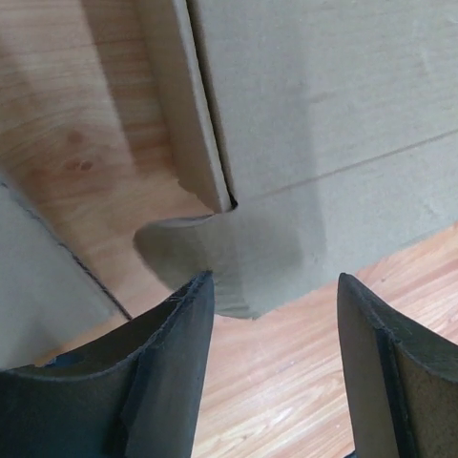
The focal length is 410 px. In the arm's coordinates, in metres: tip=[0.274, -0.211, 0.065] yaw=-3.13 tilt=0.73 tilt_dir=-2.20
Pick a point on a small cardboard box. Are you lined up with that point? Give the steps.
Small cardboard box: at (356, 109)
Spot straight below the gripper: (265, 273)
Offset right in the image ≈ 0.036 m
Offset up in the image ≈ 0.060 m
Image right, in the arm's axes = (cos(yaw), sin(yaw)) = (cos(-3.13), sin(-3.13)) = (-1.000, -0.012)
Image up, in the arm's axes = (-sin(yaw), cos(yaw)) = (0.012, -1.000)
Move = offset right · image right + offset up · image up = 0.036 · (-1.000, -0.012) + 0.060 · (0.012, -1.000) = (-0.035, -0.060) m
Goal = tip + move = (0.274, -0.211) + (-0.035, -0.060) = (0.239, -0.271) m
Distance to move = √((-0.035)² + (-0.060)²) = 0.069 m
Lined up (within 0.02 m)? 0.069 ≥ 0.02, so no
